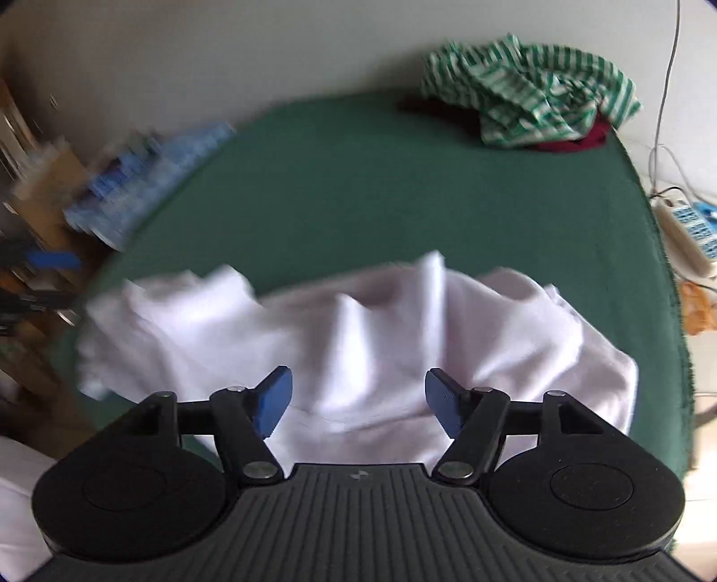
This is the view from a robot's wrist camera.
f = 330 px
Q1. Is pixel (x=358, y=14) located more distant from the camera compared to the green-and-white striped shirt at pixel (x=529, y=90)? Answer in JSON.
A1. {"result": true}

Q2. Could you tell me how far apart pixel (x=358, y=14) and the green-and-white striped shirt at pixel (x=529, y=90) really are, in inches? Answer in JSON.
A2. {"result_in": 15.6}

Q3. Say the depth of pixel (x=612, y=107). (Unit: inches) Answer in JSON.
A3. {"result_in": 11.9}

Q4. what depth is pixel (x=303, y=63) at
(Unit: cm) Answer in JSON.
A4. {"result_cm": 62.2}

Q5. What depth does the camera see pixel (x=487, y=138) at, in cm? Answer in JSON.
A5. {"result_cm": 38.2}

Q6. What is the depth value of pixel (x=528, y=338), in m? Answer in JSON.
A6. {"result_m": 0.183}

